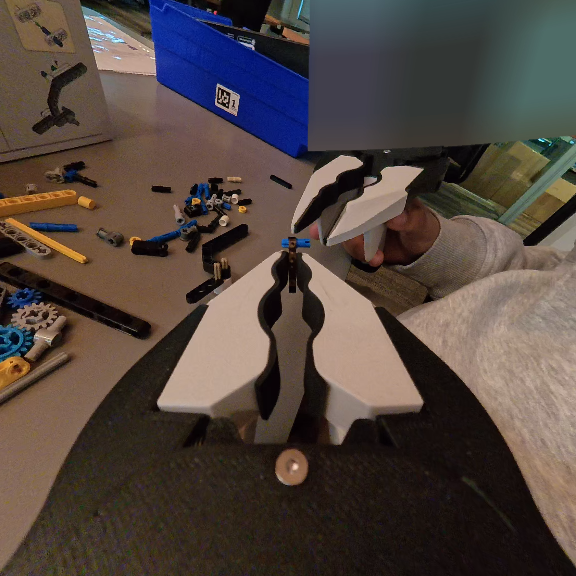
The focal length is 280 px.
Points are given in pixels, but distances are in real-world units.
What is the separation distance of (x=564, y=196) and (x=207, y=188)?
15.659 feet

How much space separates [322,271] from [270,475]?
0.077 m

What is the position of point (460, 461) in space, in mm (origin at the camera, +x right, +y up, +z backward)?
(34, -34, -55)

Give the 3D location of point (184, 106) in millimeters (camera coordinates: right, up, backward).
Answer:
(-157, 280, -418)

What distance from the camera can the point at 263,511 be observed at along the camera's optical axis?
0.046 meters

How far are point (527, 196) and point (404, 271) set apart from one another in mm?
3909

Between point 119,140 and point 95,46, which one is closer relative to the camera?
point 119,140

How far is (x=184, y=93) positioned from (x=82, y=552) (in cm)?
54.5

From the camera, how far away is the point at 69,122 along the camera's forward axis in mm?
244

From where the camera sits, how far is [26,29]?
0.653 feet

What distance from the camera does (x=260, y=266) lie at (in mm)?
116

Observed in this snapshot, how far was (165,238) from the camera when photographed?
0.705 feet

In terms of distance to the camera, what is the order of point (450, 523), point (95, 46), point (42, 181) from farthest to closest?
point (95, 46)
point (42, 181)
point (450, 523)

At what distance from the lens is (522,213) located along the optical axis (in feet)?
11.235

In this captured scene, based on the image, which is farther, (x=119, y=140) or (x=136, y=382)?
(x=119, y=140)

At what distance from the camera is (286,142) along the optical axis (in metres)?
0.417

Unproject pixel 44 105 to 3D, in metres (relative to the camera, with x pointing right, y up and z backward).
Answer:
(-0.196, 0.147, -0.223)

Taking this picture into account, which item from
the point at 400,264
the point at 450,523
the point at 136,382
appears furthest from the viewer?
the point at 400,264

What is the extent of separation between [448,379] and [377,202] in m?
0.119

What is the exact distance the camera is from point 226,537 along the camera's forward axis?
1.73 inches

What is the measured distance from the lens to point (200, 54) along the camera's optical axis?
387 mm

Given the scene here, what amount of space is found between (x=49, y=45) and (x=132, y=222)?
151mm

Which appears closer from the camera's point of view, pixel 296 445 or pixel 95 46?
pixel 296 445
